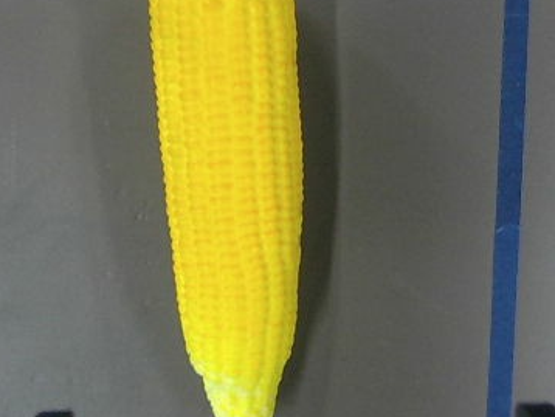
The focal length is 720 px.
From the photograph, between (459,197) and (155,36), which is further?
(459,197)

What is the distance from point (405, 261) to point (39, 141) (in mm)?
147

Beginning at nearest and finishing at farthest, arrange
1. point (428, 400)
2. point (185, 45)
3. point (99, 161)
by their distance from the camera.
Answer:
point (185, 45)
point (99, 161)
point (428, 400)

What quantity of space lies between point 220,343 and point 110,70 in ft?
0.35

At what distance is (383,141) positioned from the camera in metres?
0.28

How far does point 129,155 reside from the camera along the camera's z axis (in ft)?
0.88

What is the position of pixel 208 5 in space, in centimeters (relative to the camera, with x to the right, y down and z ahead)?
(-2.1, -6.3, 22.0)

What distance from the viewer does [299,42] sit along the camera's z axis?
0.888 feet

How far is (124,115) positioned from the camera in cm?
26.7

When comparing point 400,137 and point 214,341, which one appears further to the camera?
point 400,137

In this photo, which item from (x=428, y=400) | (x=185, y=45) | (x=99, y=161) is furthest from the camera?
(x=428, y=400)

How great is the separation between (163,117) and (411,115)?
0.327ft

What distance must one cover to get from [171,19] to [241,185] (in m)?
0.06

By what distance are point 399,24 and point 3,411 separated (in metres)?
0.21

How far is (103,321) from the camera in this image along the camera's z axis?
0.27 m

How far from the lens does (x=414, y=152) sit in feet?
0.92

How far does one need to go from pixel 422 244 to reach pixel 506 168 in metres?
0.04

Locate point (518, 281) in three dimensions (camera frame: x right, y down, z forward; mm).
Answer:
(94, 28, 291)

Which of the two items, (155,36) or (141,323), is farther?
(141,323)

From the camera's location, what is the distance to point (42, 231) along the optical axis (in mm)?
268

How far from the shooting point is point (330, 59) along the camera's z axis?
0.895 feet

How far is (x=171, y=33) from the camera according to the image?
0.23 meters

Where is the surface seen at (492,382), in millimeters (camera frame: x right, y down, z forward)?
(84, 68, 294)
